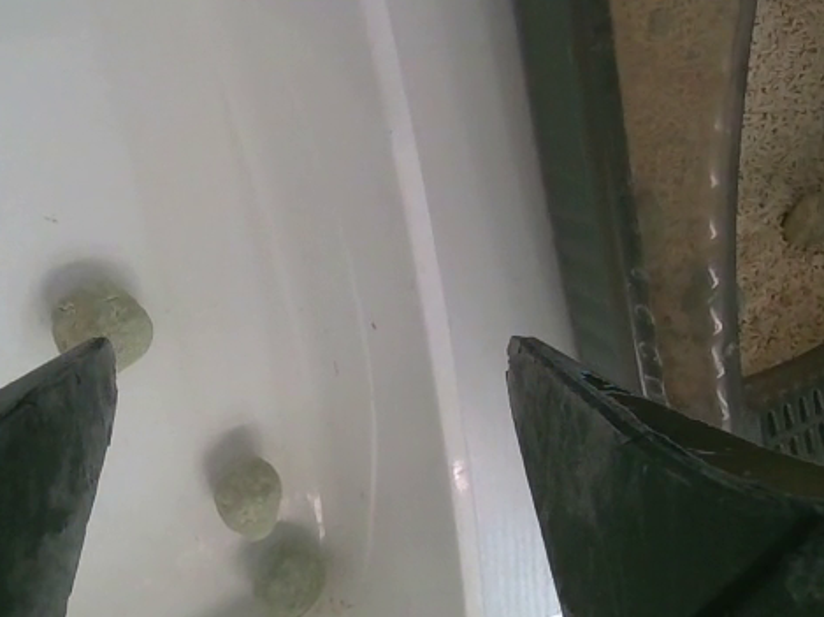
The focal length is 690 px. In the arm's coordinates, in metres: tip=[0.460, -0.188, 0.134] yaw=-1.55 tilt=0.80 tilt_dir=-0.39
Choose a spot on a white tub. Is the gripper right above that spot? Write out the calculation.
White tub: at (215, 76)
Spot straight below the gripper: (196, 276)
Error right in the picture ≈ 0.009 m
Error up in the picture ≈ 0.073 m
Picture right, in the arm's axes = (cos(yaw), sin(yaw)) = (cos(-1.55), sin(-1.55)) = (0.021, -1.000)
Picture up, in the arm's axes = (-sin(yaw), cos(yaw)) = (1.000, 0.021)
Move = error right × picture right + error up × picture up = 0.009 × (0.021, -1.000) + 0.073 × (1.000, 0.021) = (0.073, -0.007) m
Target = tip + move = (0.460, -0.188) + (0.073, -0.007) = (0.533, -0.195) m
Length of the move = √(0.073² + (-0.007)²) = 0.073 m
Lined up (within 0.02 m)? 0.073 ≥ 0.02, so no
